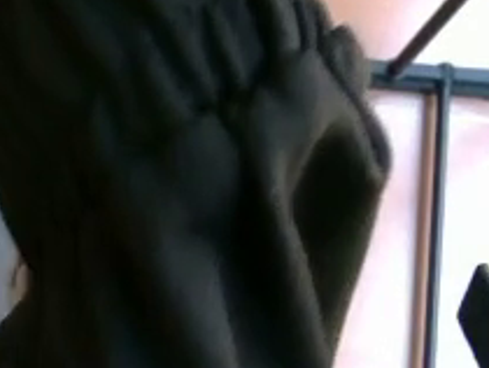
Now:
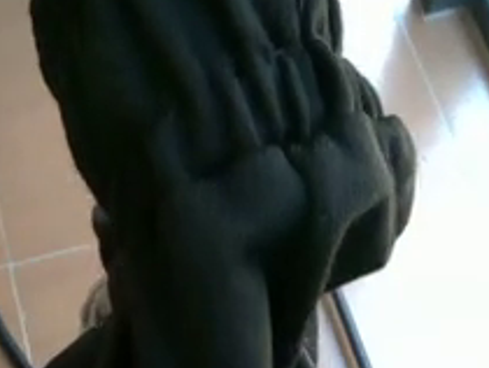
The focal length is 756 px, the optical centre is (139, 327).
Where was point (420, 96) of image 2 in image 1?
out of view
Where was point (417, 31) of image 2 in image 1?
out of view
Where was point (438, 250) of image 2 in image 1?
out of view
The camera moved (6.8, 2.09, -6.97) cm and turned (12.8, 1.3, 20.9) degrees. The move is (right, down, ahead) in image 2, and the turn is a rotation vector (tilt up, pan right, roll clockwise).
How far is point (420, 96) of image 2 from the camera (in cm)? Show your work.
Same point in image 1: out of view, so can't triangulate
Depth by eye ≈ 134.9 cm
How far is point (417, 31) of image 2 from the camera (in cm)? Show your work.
Same point in image 1: out of view, so can't triangulate
Depth by eye ≈ 139.2 cm
